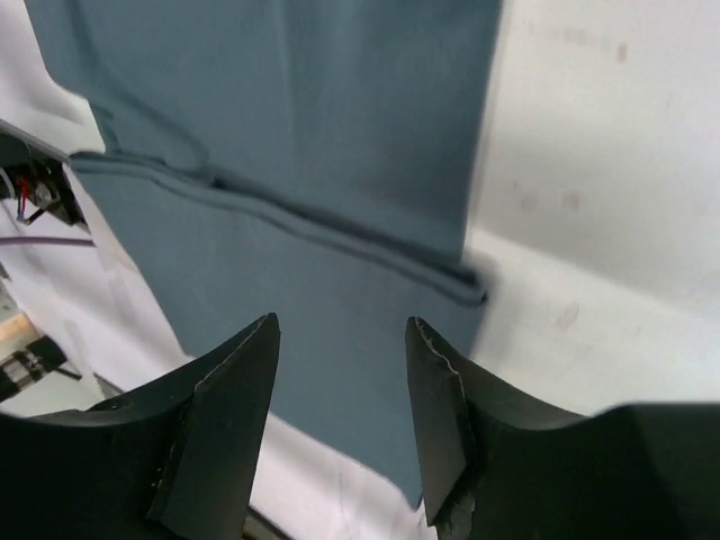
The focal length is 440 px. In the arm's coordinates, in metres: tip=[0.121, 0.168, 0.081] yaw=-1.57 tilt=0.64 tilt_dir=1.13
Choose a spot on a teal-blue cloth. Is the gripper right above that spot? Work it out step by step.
Teal-blue cloth: pixel (284, 171)
Where the gripper would land: (427, 244)
Offset right in the picture ≈ -0.077 m
Offset up in the picture ≈ 0.017 m
Picture right, in the arm's axes = (cos(yaw), sin(yaw)) = (cos(-1.57), sin(-1.57)) = (0.001, -1.000)
Picture up, in the arm's axes = (-sin(yaw), cos(yaw)) = (1.000, 0.001)
Move = offset right * picture right + offset up * picture up = -0.077 * (0.001, -1.000) + 0.017 * (1.000, 0.001) = (0.017, 0.077) m
Target = tip + move = (0.121, 0.168) + (0.017, 0.077) = (0.138, 0.245) m
Length of the move = sqrt(0.017^2 + 0.077^2) = 0.079 m
Lined up (within 0.02 m)? 0.079 >= 0.02, so no
